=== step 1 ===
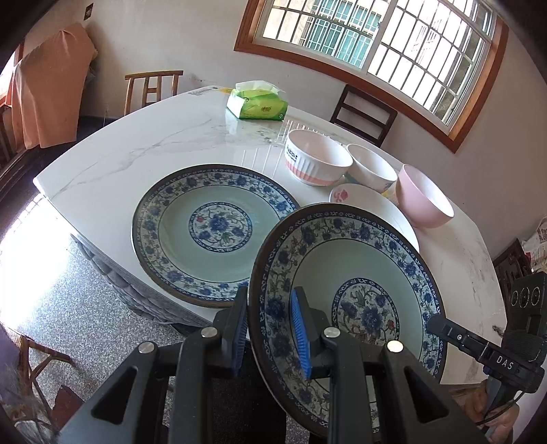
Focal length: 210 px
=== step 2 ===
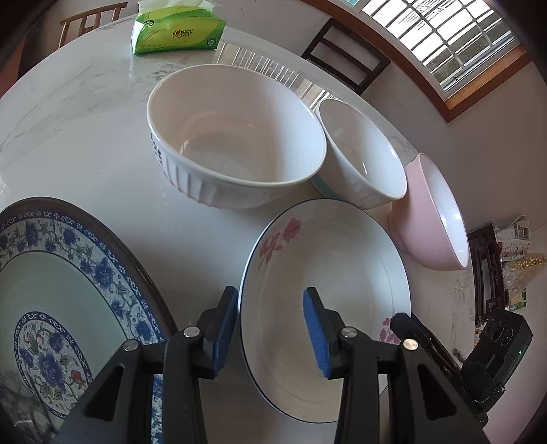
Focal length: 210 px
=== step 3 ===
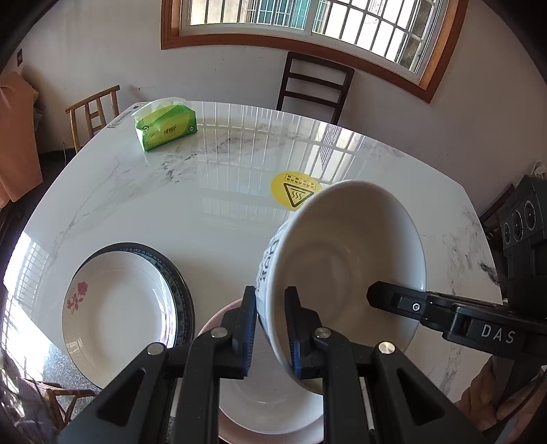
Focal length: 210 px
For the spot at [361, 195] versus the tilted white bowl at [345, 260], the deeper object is the tilted white bowl at [345, 260].
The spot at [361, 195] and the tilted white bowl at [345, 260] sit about 0.051 m from each other.
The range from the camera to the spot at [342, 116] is 0.954 m.
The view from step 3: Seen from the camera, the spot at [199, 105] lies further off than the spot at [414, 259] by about 0.386 m.
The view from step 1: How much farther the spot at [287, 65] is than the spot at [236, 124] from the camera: 0.455 m.
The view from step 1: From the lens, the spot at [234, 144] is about 0.355 m away.
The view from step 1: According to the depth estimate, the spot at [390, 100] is 0.835 m from the camera.
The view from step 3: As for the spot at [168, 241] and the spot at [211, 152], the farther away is the spot at [211, 152].
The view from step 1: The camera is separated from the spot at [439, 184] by 1.056 m.
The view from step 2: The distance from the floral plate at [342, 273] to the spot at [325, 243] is 0.030 m.
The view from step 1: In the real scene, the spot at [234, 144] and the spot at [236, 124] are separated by 0.103 m, point to point.
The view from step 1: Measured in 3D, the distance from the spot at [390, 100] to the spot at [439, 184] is 0.668 m.
